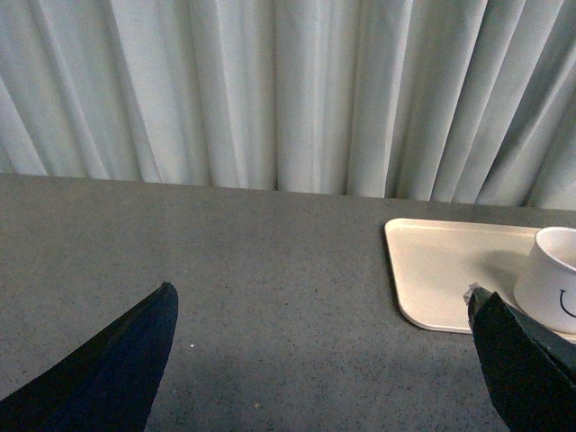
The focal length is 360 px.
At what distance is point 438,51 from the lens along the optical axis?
20.75 inches

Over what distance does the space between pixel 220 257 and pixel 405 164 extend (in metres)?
0.384

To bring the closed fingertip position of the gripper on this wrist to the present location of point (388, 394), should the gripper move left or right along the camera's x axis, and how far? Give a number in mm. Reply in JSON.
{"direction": "right", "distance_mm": 83}

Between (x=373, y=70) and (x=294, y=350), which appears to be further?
(x=373, y=70)

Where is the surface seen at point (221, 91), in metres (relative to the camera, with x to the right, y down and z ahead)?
(-0.107, -0.211, 0.582)

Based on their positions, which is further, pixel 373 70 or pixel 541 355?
pixel 373 70

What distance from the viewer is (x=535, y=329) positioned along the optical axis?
80 mm

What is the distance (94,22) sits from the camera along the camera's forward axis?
558mm

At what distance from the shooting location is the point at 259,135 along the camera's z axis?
2.167 ft

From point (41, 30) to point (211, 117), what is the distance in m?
0.284

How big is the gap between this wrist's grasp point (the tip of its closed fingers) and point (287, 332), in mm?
304

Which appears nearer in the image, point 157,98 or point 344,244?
point 344,244

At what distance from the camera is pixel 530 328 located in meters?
0.080

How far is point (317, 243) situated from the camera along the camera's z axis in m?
0.543

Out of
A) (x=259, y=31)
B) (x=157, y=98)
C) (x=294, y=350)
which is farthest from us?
(x=157, y=98)

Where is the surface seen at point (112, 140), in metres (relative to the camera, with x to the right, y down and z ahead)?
(-0.338, -0.156, 0.690)

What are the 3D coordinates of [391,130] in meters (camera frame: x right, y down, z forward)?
(0.171, -0.151, 0.592)

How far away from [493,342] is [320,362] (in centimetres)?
29.1

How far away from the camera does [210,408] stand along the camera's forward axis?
313 millimetres

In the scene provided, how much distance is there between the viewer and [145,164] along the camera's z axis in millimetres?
684

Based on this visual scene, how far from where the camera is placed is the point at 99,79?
0.616 metres

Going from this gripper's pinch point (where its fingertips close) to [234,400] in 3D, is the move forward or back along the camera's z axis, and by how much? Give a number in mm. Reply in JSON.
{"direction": "forward", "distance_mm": 218}

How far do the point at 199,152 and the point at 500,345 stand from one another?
0.669 metres

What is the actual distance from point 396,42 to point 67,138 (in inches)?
24.57

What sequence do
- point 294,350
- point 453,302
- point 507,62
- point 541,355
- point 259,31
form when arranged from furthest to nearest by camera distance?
point 259,31, point 507,62, point 453,302, point 294,350, point 541,355

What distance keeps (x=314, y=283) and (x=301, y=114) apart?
0.953 ft

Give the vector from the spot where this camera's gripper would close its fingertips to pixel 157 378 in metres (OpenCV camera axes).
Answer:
(-0.041, 0.018, -0.013)
